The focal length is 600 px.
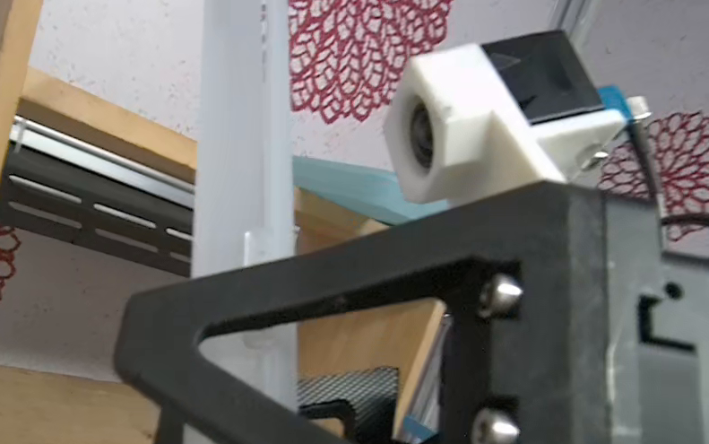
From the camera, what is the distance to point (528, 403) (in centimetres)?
9.9

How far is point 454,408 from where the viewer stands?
0.359 feet

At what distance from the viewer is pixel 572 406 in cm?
9.7

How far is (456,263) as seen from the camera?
0.116m

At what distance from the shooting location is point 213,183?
14.1 centimetres

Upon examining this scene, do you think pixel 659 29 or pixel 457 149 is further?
pixel 659 29

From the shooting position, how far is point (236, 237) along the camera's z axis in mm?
133

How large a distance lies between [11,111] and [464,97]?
8.32 inches

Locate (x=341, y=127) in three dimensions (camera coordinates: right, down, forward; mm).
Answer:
(-27, -113, 853)

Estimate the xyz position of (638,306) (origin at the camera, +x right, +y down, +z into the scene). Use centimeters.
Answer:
(4.6, 1.5, 11.4)

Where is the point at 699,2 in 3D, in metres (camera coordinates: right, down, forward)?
(0.440, -0.260, 0.988)

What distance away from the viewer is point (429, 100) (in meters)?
0.191

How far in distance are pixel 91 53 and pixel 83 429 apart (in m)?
0.378

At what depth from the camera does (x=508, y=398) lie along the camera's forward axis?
101 mm

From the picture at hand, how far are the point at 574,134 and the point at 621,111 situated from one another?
0.043 feet

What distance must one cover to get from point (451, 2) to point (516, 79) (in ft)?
2.564

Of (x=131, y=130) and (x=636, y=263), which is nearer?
(x=636, y=263)

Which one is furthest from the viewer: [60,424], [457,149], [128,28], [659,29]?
[659,29]

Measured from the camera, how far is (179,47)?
684 mm

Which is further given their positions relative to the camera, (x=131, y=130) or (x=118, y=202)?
(x=118, y=202)

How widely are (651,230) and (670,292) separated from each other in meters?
0.011

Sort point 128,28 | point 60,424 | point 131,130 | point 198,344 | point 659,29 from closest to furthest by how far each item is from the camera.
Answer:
point 198,344
point 131,130
point 60,424
point 128,28
point 659,29
